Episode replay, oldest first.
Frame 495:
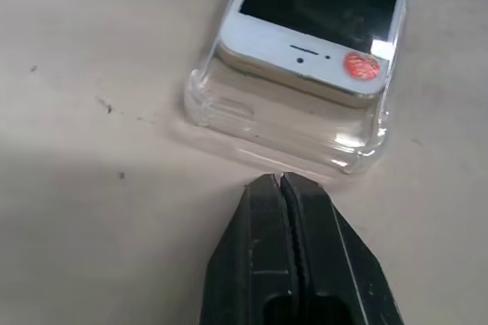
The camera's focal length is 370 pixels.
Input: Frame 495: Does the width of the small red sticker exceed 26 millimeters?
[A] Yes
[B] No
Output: B
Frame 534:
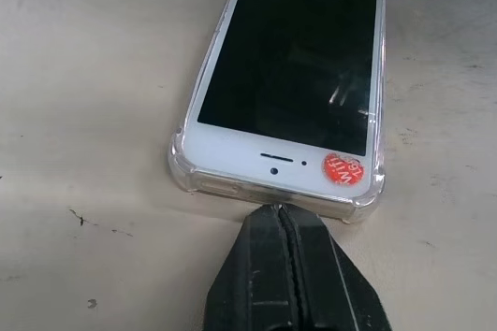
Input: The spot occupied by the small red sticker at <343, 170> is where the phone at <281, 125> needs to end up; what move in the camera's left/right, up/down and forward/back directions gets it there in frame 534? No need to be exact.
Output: right by 17 millimeters, down by 14 millimeters, back by 5 millimeters
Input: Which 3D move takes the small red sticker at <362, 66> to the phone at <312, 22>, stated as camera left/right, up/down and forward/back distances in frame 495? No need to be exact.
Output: left by 14 millimeters, up by 15 millimeters, forward by 5 millimeters
